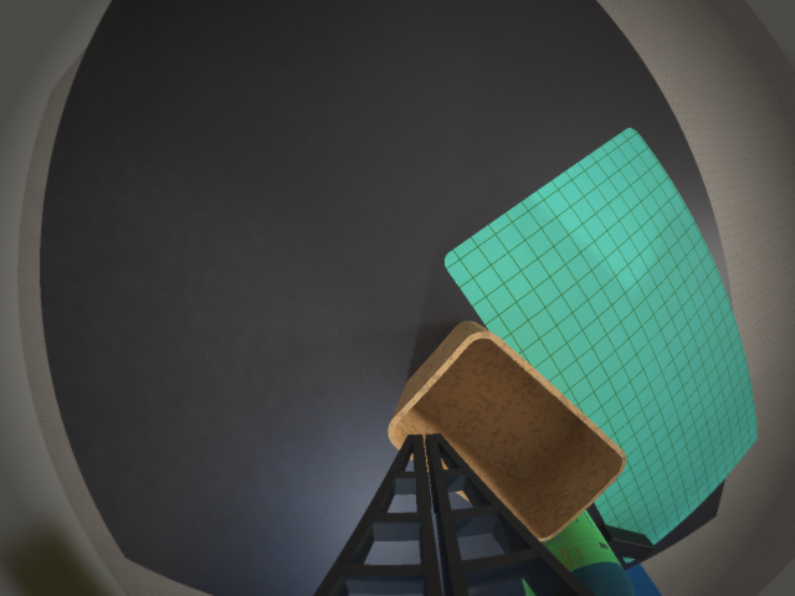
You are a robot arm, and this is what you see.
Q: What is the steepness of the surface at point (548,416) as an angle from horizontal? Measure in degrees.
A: roughly 0 deg
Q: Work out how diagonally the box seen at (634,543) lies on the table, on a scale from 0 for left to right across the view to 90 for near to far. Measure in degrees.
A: roughly 28 deg
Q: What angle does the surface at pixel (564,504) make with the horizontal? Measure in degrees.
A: roughly 90 deg
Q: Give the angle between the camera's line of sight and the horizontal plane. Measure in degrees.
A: roughly 82 deg
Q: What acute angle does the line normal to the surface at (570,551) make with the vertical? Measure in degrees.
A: roughly 90 deg
